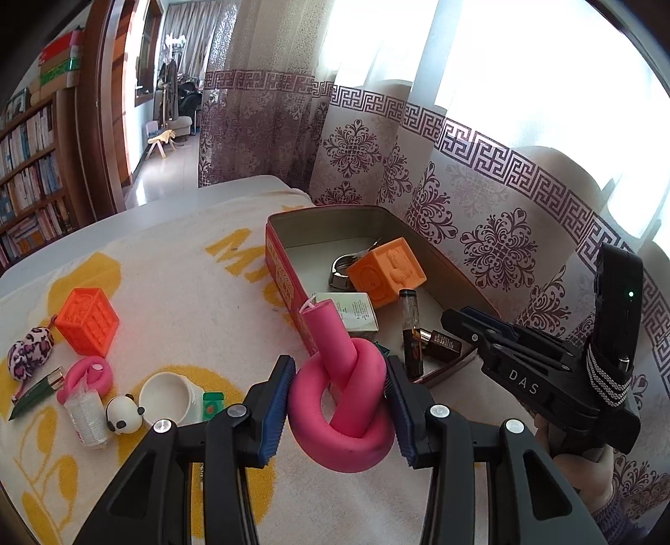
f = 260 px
For this image, determine the depth of point (268, 314).

26.1cm.

How far is point (404, 259) from me, looking through this camera?

26.2cm.

I'd like to know which is nearer the camera: point (522, 185) or point (418, 340).

Point (418, 340).

For this photo, is point (421, 458) or point (182, 323) closer to the camera?

Point (421, 458).

I want to know how far point (155, 345) is from the camera.

20.7cm.

Estimate the real-world distance between point (268, 314) and point (182, 323).

9.4cm.

